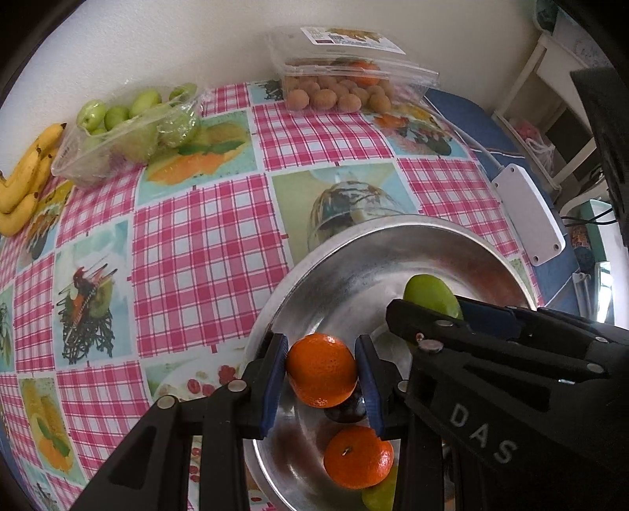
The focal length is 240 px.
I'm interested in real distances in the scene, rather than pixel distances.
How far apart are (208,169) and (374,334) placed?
19.1 centimetres

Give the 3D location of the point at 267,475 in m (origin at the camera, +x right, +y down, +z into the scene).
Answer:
(-0.027, 0.104, 0.094)

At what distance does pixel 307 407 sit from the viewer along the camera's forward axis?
13.7 cm

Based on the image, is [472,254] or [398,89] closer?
[472,254]

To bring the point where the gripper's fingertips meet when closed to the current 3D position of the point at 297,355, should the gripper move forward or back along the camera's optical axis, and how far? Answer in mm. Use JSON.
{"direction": "back", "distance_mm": 25}

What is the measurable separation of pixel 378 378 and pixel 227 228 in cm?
14.4

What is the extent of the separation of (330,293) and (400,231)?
62mm

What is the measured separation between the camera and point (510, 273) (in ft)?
0.495

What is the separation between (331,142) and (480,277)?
181mm

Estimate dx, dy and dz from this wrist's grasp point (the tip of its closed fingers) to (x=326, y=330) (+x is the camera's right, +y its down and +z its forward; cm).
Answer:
(0.6, -0.1, 2.2)

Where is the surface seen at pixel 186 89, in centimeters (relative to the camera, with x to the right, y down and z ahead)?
(-12.2, -17.4, 14.9)

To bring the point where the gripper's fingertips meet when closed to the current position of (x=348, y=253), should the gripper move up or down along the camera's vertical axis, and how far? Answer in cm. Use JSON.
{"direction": "up", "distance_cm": 4.9}

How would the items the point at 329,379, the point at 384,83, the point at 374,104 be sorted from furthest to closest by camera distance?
the point at 374,104, the point at 384,83, the point at 329,379

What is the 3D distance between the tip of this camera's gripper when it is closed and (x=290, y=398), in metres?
0.043

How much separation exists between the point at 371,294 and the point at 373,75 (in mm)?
204

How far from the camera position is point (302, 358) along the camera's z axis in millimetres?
104

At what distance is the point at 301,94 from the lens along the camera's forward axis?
21.1cm

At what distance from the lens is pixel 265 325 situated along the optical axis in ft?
0.393

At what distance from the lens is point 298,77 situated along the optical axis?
0.186 metres

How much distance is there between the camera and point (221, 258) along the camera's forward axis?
6.35 inches

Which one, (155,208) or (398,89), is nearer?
(155,208)

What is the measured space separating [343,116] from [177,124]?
0.584ft

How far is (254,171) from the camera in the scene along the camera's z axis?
0.611 ft

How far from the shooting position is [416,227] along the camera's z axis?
152 millimetres

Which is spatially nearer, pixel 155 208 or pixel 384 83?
pixel 155 208

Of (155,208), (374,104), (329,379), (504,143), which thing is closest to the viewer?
(329,379)

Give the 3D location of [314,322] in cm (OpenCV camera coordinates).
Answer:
(-0.2, 2.8, 14.9)
